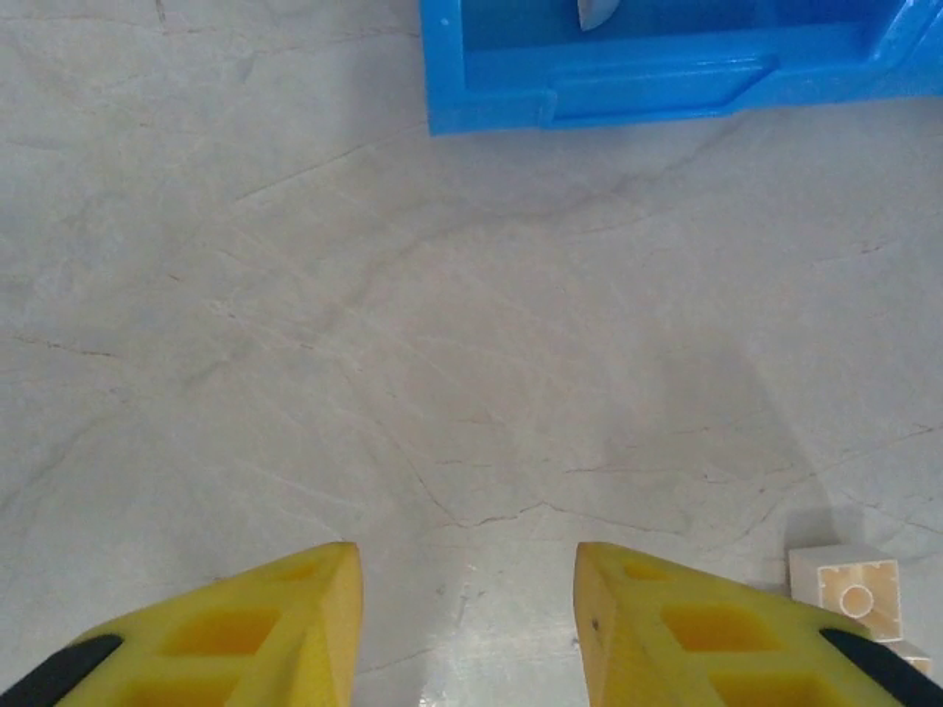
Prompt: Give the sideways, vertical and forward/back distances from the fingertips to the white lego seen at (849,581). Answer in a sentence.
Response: Travel 15.0 centimeters to the right, 10.4 centimeters down and 9.3 centimeters forward.

